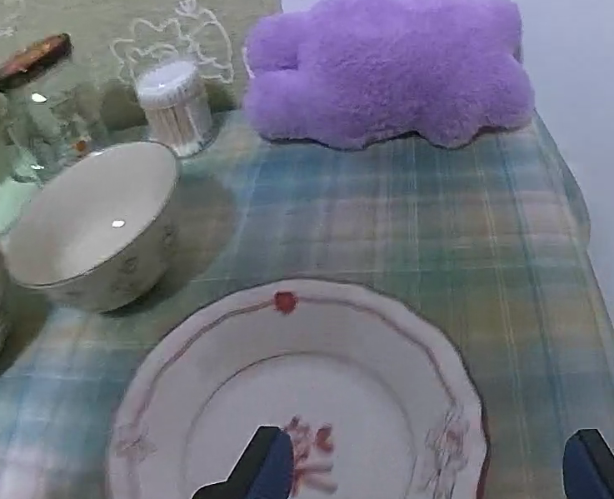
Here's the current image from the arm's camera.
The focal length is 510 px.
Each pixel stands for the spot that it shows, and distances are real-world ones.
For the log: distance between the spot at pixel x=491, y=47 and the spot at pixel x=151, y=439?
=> ~33.9 centimetres
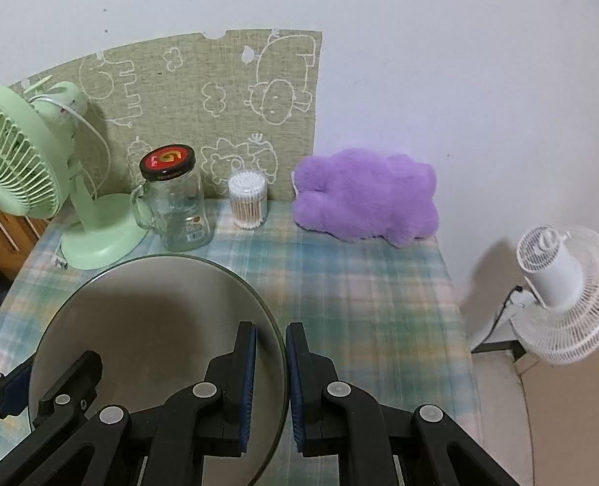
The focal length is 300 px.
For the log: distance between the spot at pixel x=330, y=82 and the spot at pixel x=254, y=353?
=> ~37.5 centimetres
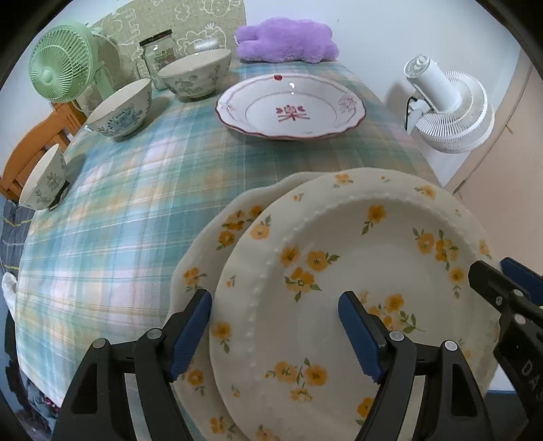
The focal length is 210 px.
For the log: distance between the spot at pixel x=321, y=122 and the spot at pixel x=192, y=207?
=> ~17.4 centimetres
